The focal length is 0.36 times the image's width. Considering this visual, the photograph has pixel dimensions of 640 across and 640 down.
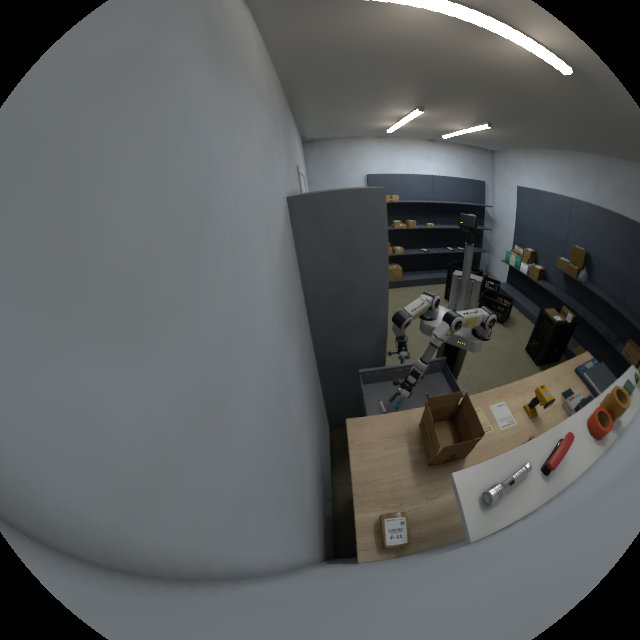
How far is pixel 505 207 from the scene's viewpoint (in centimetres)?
303.3

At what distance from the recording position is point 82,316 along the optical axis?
0.282ft

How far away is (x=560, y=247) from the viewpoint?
1.915 meters

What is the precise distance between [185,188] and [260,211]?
1.092 ft

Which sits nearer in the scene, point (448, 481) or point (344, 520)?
point (448, 481)

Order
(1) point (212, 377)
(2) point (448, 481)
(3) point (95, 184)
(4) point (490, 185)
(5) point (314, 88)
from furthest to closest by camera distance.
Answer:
(4) point (490, 185), (5) point (314, 88), (2) point (448, 481), (1) point (212, 377), (3) point (95, 184)

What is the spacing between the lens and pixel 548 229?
6.790 ft

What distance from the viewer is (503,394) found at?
88.4 cm

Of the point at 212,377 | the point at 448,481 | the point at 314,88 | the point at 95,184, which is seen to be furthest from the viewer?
the point at 314,88

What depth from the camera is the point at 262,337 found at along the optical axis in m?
0.452

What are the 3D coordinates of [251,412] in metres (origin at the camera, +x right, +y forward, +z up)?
(-0.109, 0.338, -0.147)

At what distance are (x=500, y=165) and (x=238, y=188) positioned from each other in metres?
5.059

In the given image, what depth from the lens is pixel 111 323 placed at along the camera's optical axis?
11.1 cm

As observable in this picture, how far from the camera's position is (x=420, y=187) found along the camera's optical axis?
3.296m

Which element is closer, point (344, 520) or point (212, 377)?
point (212, 377)

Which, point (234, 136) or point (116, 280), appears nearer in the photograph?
point (116, 280)

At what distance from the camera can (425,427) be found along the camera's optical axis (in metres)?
0.789

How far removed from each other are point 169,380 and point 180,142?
258 mm

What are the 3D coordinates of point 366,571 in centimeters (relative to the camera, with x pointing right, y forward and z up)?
(9.3, 25.6, -50.2)

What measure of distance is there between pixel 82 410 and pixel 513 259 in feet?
14.960

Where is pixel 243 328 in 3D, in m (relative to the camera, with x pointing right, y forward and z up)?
(-0.123, 0.359, -0.014)

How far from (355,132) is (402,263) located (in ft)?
8.149

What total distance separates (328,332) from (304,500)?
90.6cm
